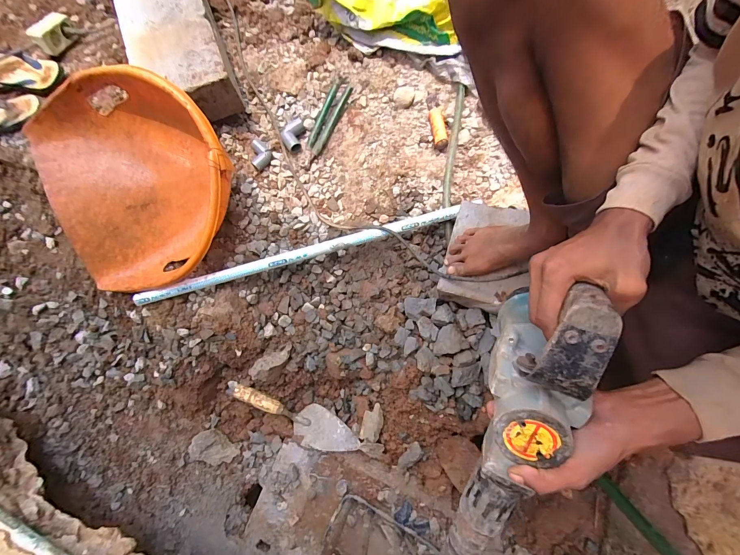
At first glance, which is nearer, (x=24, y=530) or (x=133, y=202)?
(x=24, y=530)

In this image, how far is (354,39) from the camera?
827 mm

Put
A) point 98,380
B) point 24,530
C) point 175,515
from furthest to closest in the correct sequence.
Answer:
point 98,380
point 175,515
point 24,530

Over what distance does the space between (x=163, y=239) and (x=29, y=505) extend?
0.516 meters

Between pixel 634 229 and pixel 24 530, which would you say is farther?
pixel 24 530

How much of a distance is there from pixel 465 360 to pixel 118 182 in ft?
2.669

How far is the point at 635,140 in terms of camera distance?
0.330 meters

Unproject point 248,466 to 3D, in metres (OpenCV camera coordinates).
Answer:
(-0.280, 0.437, 0.737)

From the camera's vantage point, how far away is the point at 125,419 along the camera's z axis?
73.5 centimetres

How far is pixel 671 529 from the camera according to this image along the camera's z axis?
504 mm

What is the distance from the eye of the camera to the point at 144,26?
761mm

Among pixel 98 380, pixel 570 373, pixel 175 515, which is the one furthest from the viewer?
pixel 98 380

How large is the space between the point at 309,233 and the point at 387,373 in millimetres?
374

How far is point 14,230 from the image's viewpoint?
0.832 m

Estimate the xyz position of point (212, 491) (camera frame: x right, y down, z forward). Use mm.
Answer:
(-351, 479, 712)

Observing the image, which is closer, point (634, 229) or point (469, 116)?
point (634, 229)

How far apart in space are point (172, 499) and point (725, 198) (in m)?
1.000

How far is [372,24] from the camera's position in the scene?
2.614 feet

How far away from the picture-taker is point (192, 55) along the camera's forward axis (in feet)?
2.363

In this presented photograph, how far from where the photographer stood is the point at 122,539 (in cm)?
52.0

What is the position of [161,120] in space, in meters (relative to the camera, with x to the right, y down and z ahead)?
(-0.441, -0.333, 0.675)

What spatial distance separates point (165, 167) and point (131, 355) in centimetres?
44.5

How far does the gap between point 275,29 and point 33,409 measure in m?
1.113
